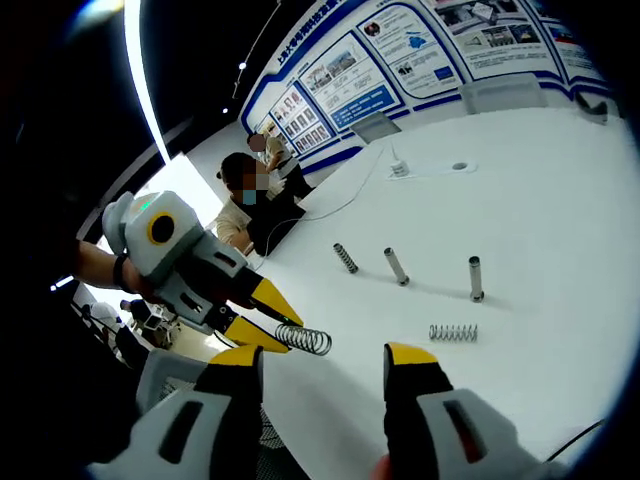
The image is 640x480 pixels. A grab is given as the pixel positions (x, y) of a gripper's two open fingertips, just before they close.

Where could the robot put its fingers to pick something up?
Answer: [[452, 341], [455, 317]]

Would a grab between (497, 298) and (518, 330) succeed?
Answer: No

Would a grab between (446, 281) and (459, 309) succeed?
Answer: No

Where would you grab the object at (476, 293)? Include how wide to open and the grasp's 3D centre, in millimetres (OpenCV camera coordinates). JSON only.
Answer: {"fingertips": [[468, 272], [485, 291]], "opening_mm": 33, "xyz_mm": [153, 33, 169]}

